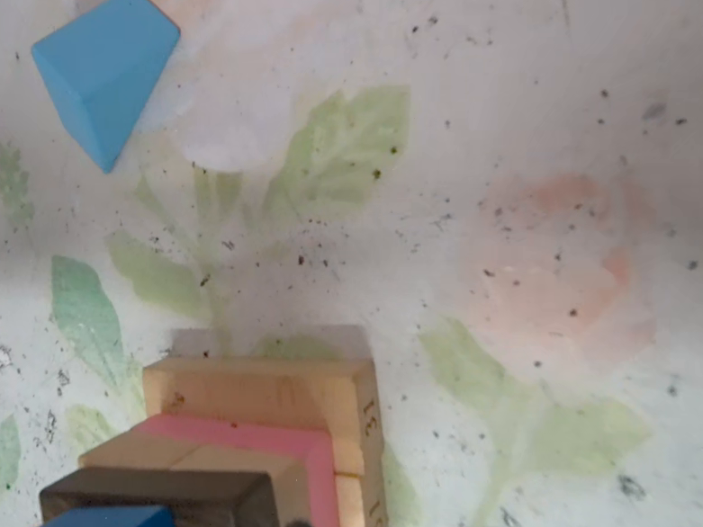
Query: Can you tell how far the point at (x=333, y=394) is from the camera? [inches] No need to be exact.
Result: Approximately 6 inches.
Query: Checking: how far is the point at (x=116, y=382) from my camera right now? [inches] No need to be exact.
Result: About 8 inches.
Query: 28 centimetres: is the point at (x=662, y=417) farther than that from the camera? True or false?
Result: False
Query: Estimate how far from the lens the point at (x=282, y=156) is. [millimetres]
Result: 176 millimetres or so.
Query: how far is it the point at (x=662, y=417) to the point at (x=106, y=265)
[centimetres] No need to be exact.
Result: Approximately 17 centimetres.
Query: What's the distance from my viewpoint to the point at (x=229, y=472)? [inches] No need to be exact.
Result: About 5 inches from the camera.
